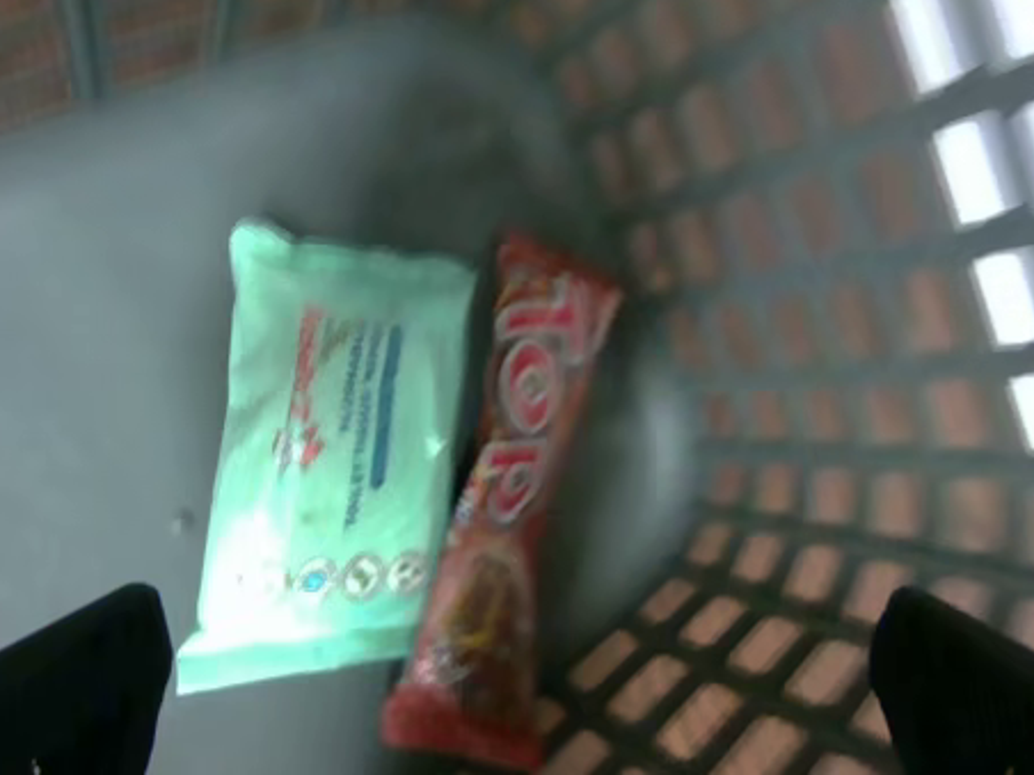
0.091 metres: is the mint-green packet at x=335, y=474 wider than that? No
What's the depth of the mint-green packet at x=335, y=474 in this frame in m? 0.220
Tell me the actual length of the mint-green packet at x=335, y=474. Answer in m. 0.128
